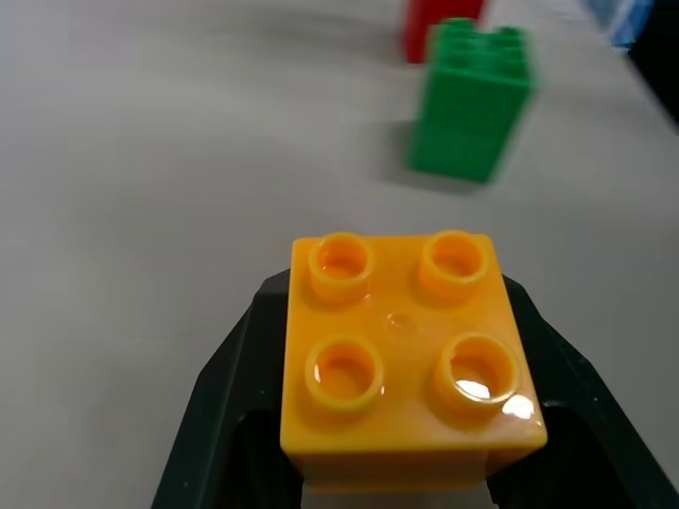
Tell me how wide the green cube at (469, 101) is. Use centimeters.
approximately 2.9 cm
What's the distance from my viewpoint to the yellow-orange cube at (407, 355), in centimeters?
approximately 6.1 cm
Guess the length of the green cube at (469, 101). Use centimeters.
approximately 4.5 cm
